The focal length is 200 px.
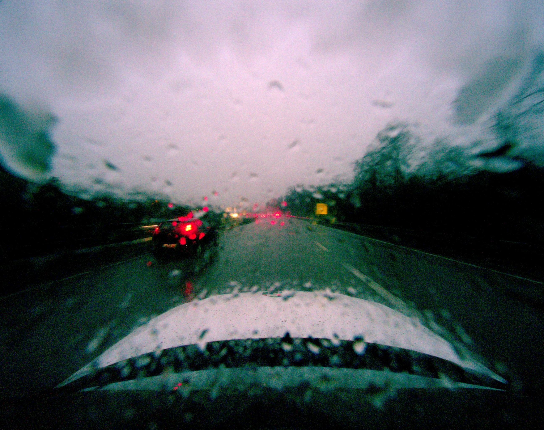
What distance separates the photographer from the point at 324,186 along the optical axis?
4309 centimetres

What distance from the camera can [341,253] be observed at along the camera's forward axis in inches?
312

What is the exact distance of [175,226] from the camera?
6125 mm

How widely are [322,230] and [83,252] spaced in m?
40.1

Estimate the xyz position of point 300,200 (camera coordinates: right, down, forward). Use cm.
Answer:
(542, -286, 4402)

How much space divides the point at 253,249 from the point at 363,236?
29.3 ft

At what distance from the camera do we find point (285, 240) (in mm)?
11903

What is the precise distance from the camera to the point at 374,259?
270 inches

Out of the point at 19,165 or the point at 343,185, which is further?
the point at 19,165

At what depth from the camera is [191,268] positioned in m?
5.85

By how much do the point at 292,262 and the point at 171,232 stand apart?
377 centimetres

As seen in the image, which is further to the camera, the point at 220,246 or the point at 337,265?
the point at 220,246

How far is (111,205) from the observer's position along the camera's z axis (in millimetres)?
26675

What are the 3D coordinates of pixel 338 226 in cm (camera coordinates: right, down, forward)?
(1319, 253, 4263)

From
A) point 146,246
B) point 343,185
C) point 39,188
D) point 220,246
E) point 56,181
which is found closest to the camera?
point 146,246

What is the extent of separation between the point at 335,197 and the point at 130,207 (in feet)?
123

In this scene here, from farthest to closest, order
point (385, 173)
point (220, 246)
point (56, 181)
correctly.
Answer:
1. point (385, 173)
2. point (56, 181)
3. point (220, 246)

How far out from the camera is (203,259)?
6777 mm

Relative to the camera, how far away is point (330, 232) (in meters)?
43.1

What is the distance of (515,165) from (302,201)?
2996 cm

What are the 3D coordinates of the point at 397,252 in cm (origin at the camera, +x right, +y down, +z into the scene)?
(496, 155, 829)

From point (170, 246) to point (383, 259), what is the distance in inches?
266
